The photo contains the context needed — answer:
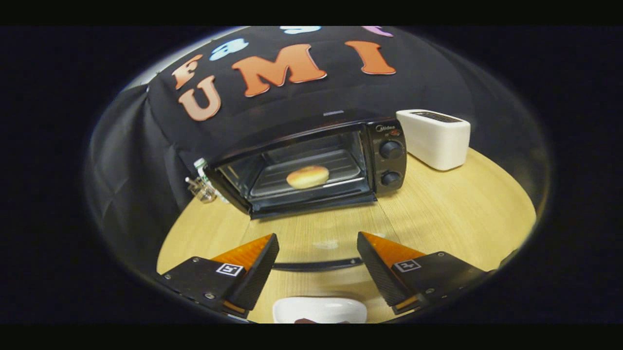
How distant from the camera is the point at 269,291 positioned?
20.1 cm

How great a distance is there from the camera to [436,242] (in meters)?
0.190

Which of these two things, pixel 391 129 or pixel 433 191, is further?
pixel 433 191

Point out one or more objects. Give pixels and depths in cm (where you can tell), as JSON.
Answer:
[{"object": "wooden table", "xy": [438, 218], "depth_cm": 22.2}, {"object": "toaster oven", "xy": [312, 166]}]

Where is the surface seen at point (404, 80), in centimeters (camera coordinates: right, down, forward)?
(37.9, -49.5, 46.3)

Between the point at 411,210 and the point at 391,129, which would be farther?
the point at 411,210

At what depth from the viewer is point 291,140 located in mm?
244

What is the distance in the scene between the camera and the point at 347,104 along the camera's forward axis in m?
0.569

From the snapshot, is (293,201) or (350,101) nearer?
(293,201)

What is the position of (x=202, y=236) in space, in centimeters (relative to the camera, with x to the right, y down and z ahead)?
(-34.8, 19.3, 36.8)

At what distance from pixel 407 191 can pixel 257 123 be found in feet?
2.134

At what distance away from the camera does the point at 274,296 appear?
0.191 m

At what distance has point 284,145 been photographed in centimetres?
25.0

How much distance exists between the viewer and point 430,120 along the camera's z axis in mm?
269

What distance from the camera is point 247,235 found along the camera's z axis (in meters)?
0.333

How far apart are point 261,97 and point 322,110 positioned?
26.6 centimetres

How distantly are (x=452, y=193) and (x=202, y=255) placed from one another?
0.637m

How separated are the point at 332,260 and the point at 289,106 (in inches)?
24.75
